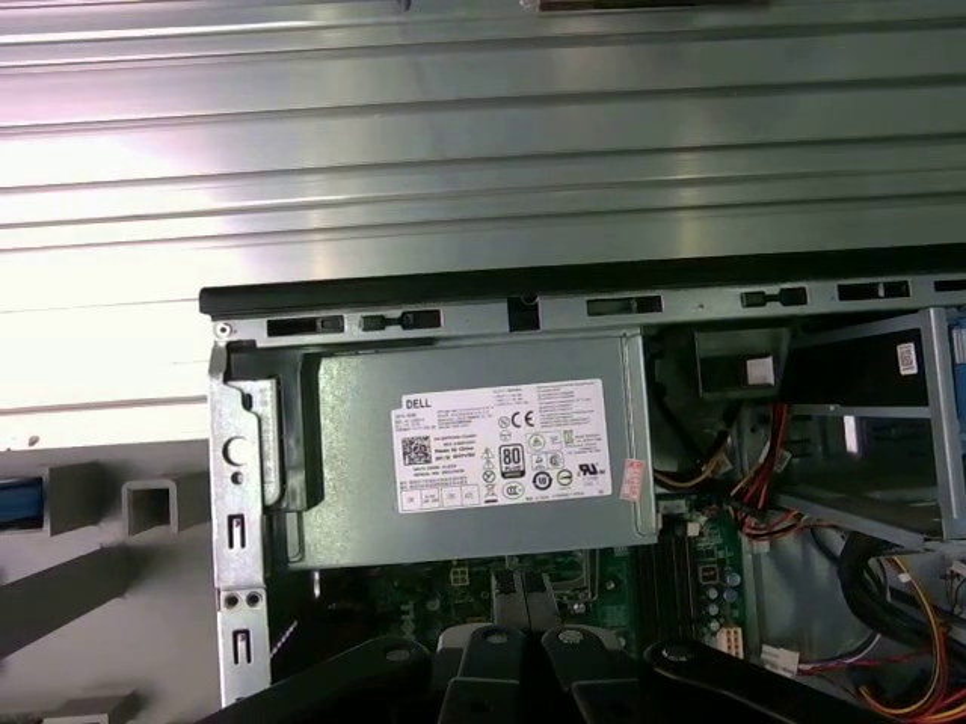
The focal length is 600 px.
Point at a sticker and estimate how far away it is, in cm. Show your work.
Pixel: (524, 444)
Opposite edges: (394, 454), (606, 437)
Span in the image = √((606 − 394)² + (454 − 437)²) = 213 px
Physical span ≈ 7.7 cm
Distance from the camera = focal length × physical span ÷ span in the image = 600 × 7.7 ÷ 213 = 21.7 cm
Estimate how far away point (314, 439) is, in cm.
21.0
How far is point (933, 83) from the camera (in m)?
0.393
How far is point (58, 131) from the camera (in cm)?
37.6
